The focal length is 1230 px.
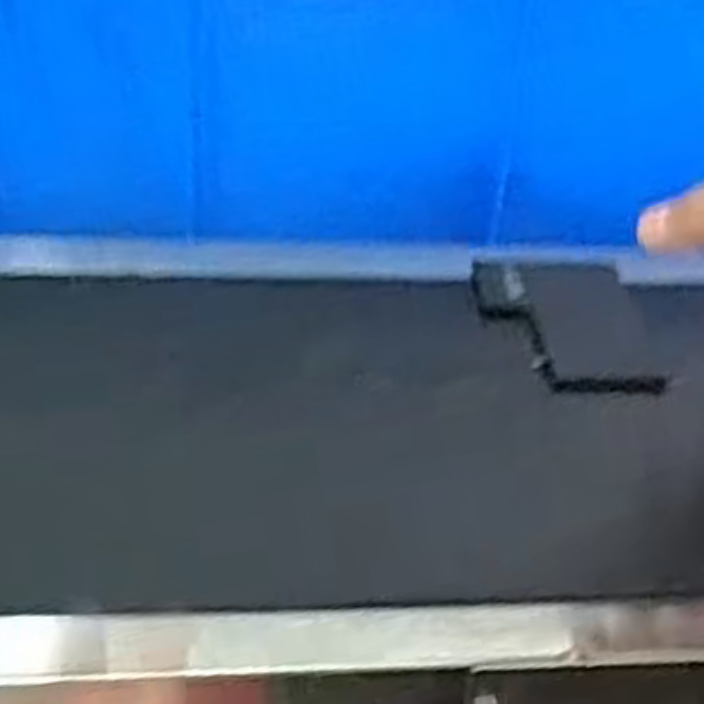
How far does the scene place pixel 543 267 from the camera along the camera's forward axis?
0.565 m

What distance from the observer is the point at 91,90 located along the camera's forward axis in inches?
27.12

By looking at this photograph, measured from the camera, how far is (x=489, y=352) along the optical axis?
0.567 meters

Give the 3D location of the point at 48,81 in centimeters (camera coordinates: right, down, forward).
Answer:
(-16.5, -14.8, 68.7)

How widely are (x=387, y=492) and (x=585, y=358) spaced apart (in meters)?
0.111

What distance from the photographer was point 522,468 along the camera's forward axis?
1.855 ft

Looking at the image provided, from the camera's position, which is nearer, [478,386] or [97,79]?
[478,386]

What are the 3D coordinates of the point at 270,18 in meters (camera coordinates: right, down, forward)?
(-0.043, -0.179, 0.669)

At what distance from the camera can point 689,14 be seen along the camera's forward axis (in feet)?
2.216

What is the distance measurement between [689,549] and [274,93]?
0.339 metres

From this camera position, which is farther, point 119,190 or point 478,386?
point 119,190

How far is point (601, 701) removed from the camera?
1.401 ft

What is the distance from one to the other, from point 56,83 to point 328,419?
0.261 meters

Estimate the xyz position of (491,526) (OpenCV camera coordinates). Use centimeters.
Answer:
(6.5, 8.1, 56.7)

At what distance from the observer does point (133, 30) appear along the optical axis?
671mm

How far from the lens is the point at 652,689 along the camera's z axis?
1.393ft

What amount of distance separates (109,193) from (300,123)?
0.385 feet

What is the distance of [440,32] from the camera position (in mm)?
678

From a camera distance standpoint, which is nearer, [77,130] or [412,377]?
[412,377]

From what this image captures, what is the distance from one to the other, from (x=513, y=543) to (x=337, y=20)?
30.1 cm

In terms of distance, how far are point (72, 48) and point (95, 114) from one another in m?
0.039
